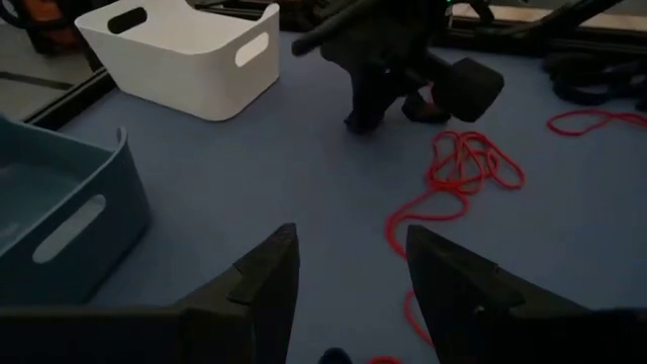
### In which lateral direction, left or right, does the teal basket @ (x=56, y=218) sit relative to the gripper?
Left

### In the direction the gripper is pointing, how far off is the teal basket @ (x=56, y=218)?
Roughly 6.0 cm

